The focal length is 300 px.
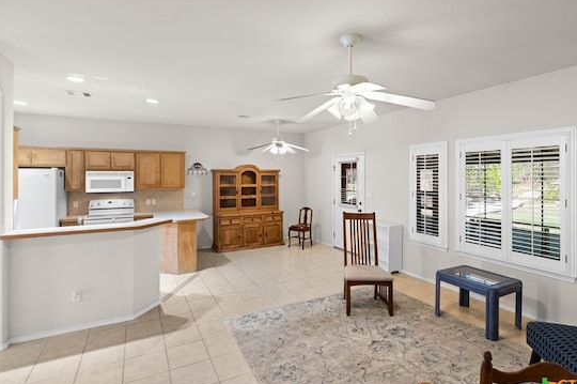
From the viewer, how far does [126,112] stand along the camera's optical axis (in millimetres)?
5279

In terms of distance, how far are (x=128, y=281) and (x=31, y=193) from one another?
9.29 ft

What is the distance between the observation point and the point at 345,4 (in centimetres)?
198

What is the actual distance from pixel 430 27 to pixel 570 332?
8.50 ft

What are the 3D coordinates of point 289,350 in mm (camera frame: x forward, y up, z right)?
(2900, -1480, 5)

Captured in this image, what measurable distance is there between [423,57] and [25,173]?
5.87 meters

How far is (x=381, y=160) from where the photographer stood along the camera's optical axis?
5.53 metres

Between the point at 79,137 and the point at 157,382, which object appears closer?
the point at 157,382

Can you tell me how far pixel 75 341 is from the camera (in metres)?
3.03

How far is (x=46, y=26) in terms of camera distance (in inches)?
90.3

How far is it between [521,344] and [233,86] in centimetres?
418

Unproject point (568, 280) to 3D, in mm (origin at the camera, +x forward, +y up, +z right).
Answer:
(3203, -919, 2929)

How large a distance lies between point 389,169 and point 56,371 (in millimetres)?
5047

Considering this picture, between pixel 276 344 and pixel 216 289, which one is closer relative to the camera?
pixel 276 344

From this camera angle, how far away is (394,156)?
17.2 feet

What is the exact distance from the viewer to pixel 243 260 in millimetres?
5857

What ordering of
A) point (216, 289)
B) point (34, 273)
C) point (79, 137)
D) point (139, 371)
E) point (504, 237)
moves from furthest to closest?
point (79, 137)
point (216, 289)
point (504, 237)
point (34, 273)
point (139, 371)

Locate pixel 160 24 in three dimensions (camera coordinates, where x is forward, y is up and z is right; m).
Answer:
(2.26, 1.29, -0.98)

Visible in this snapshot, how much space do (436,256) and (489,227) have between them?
0.95 meters

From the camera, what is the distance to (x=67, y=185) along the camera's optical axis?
5337mm

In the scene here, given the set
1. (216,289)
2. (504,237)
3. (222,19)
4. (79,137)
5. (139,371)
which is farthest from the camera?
(79,137)

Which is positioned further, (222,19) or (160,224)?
(160,224)

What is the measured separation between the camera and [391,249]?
200 inches
